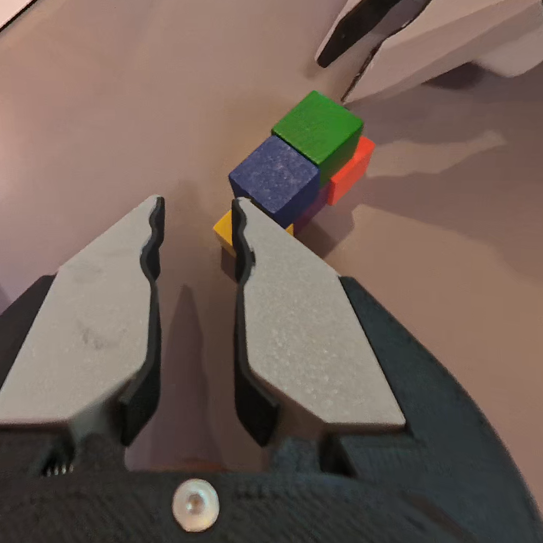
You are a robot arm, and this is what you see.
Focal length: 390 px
Q: what depth is the surface at (108,261) at
Options: 43 millimetres | 93 millimetres
A: 93 millimetres
Q: what depth is the blue cube at (275,176) at
Options: 39 millimetres | 280 millimetres | 145 millimetres | 76 millimetres
A: 145 millimetres
Q: what depth is the green cube at (317,126) at
Options: 267 millimetres | 150 millimetres
A: 150 millimetres
Q: what depth is the red cube at (350,171) at
Options: 176 millimetres | 683 millimetres | 1347 millimetres | 346 millimetres
A: 176 millimetres
Q: what depth is the surface at (313,72) at
Options: 367 millimetres | 216 millimetres
A: 216 millimetres
Q: what depth is the surface at (112,329) at
Options: 150 millimetres | 76 millimetres | 39 millimetres
A: 76 millimetres
Q: What's the camera depth reading for the surface at (289,244)?
Options: 34 millimetres | 74 millimetres | 50 millimetres | 108 millimetres
A: 108 millimetres
